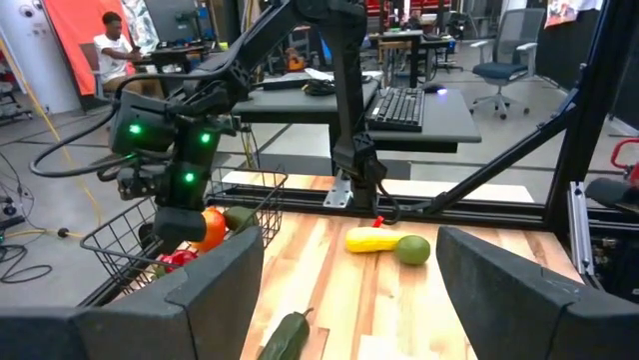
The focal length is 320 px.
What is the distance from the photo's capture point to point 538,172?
2.563 meters

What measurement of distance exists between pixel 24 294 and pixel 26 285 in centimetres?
7.7

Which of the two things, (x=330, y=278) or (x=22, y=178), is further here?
(x=22, y=178)

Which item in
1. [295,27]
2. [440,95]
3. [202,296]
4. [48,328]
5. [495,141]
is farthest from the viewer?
[495,141]

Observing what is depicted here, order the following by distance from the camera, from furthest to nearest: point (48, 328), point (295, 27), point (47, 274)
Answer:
point (47, 274) > point (295, 27) > point (48, 328)

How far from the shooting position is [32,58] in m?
4.455

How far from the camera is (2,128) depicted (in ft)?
14.251

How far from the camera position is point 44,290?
5.825 feet

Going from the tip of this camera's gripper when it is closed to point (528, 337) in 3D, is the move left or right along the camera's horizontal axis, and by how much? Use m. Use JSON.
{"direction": "right", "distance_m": 0.032}

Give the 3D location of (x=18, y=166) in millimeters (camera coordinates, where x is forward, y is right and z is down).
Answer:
(3361, -3193, -174)

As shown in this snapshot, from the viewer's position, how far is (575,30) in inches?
145.93

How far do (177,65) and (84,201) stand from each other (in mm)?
1976

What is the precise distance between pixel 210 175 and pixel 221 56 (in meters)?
0.169

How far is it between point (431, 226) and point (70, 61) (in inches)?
226.77

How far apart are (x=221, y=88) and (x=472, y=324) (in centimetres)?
41.2

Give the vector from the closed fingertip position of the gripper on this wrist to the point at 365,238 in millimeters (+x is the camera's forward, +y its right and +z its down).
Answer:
(462, 67, 79)

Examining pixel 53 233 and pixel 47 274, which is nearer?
pixel 47 274

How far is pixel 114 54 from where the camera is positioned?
378.9 centimetres

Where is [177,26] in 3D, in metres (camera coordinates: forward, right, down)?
(3.710, -1.680, -1.810)

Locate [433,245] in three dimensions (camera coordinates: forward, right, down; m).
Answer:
(0.591, 0.204, 0.114)

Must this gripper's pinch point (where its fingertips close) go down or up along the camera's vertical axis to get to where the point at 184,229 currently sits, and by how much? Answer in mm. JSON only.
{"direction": "down", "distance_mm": 39}

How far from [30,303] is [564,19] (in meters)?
5.536

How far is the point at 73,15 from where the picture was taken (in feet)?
14.390

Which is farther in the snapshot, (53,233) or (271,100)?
(53,233)

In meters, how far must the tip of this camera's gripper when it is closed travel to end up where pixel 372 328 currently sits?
0.385

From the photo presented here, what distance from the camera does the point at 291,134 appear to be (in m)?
3.739

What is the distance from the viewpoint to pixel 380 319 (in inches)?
17.99
